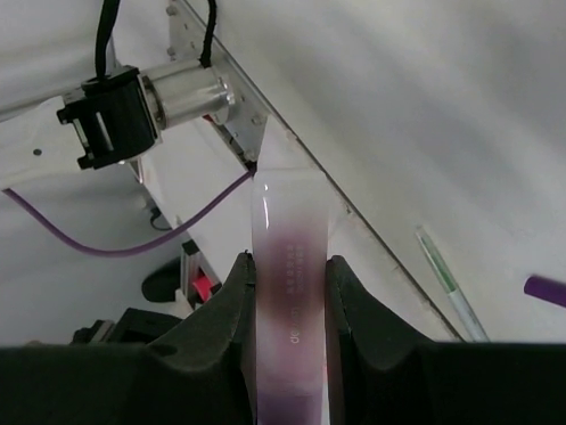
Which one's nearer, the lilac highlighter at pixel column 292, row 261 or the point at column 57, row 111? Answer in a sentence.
Between the lilac highlighter at pixel column 292, row 261 and the point at column 57, row 111, the one more in the foreground is the lilac highlighter at pixel column 292, row 261.

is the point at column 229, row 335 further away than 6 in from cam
No

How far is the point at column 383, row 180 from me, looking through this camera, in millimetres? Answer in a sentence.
The distance from the camera to the point at column 383, row 180 is 353 mm.

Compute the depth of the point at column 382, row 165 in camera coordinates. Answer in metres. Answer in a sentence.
The point at column 382, row 165 has a depth from the camera of 0.35 m.

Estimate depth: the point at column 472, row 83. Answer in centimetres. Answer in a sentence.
The point at column 472, row 83 sits 25 cm from the camera.

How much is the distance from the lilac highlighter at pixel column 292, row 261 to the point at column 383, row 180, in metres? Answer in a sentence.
As the crow flies, the lilac highlighter at pixel column 292, row 261 to the point at column 383, row 180 is 0.23 m.

